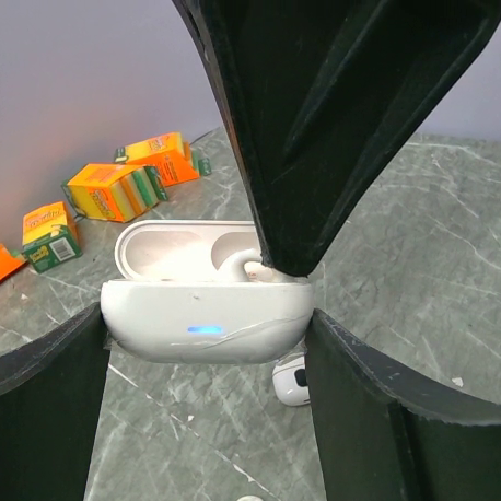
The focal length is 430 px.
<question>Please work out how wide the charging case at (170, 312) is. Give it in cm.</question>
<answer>6.4</answer>
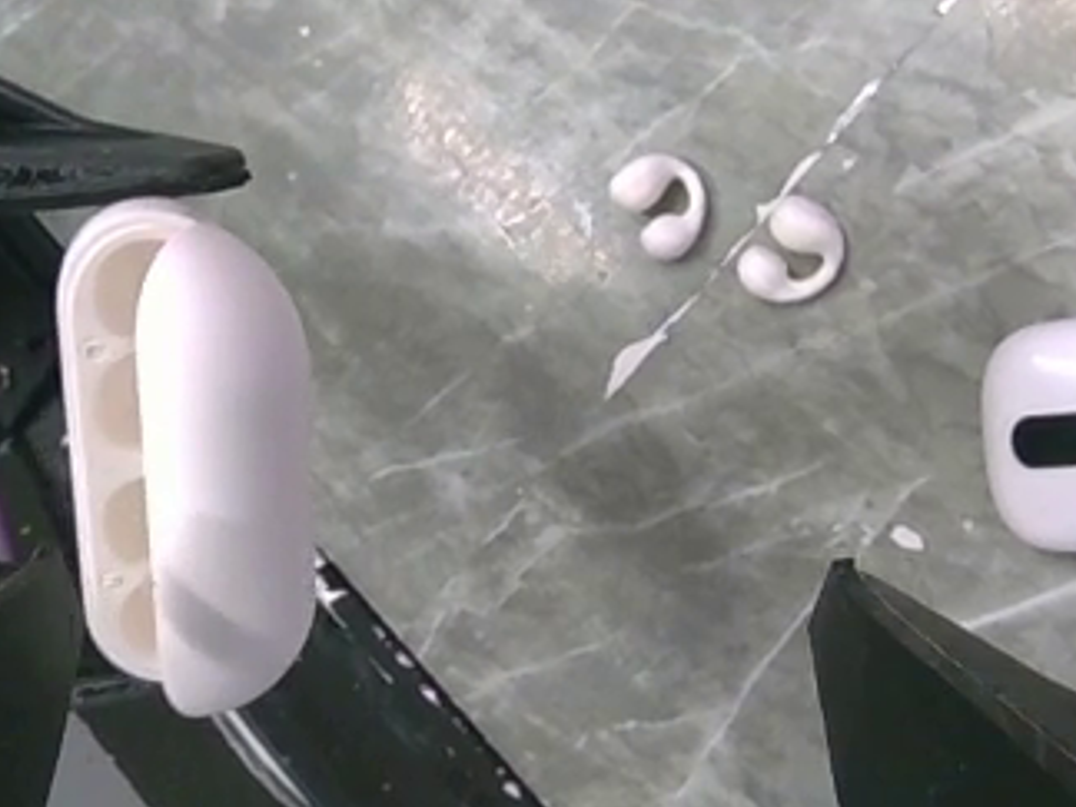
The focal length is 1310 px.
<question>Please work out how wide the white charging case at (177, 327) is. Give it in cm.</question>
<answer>3.2</answer>
